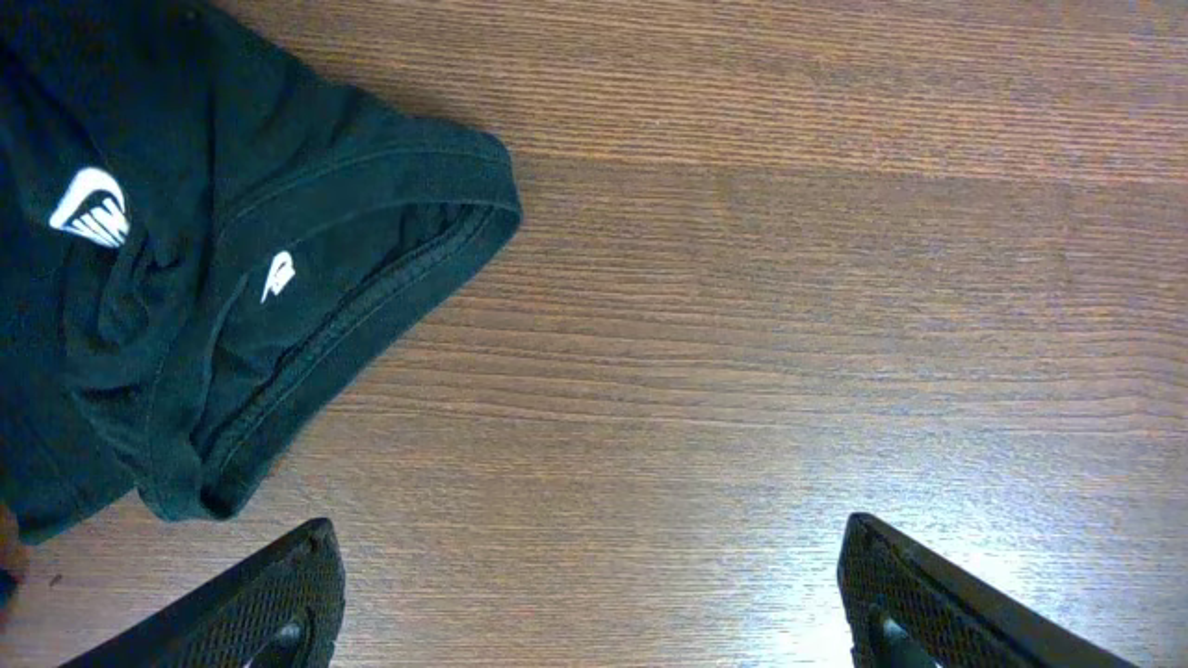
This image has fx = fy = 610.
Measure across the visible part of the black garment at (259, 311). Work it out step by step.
Physical span: about 15.9 cm
Edge pixels: (259, 39), (259, 479)
Apparent span = 479 - 39 = 440 px
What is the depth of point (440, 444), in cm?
23.9
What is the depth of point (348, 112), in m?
0.203
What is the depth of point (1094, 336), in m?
0.252
